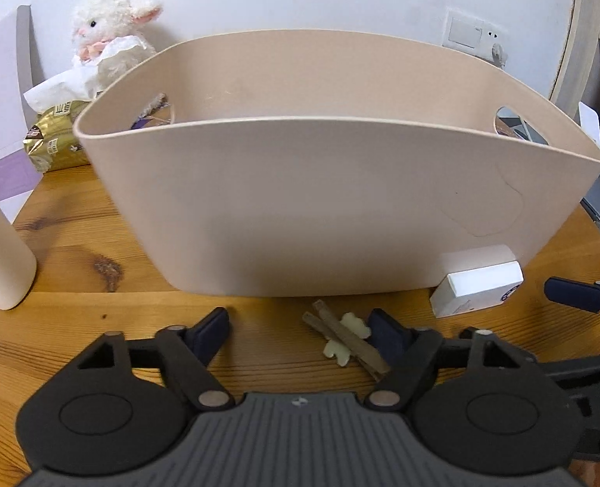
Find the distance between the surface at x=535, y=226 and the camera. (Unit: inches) 4.8 in
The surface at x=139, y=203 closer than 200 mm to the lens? Yes
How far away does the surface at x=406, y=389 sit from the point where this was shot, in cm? 6.3 cm
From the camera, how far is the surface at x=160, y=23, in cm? 33.8 cm
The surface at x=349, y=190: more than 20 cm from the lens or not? No
